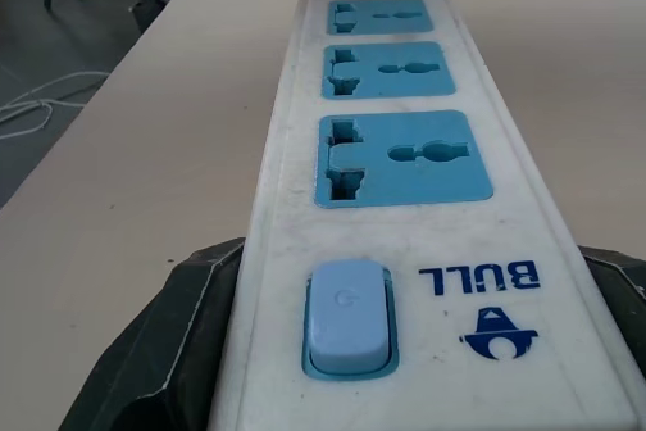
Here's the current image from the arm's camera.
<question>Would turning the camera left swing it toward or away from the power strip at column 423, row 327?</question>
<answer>away from</answer>
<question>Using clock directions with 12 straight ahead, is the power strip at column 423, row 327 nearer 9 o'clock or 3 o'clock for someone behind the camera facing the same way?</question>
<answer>3 o'clock</answer>
